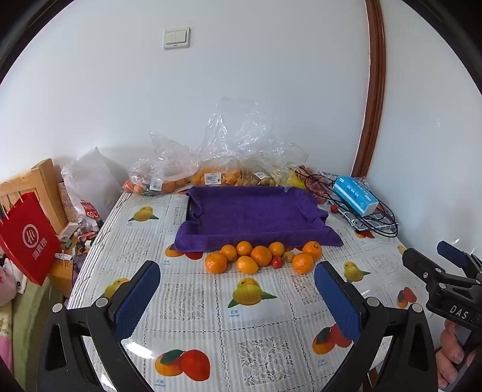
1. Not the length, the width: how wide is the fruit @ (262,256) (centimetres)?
3.6
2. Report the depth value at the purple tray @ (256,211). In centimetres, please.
49.7
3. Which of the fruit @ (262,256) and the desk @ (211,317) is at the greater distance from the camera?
fruit
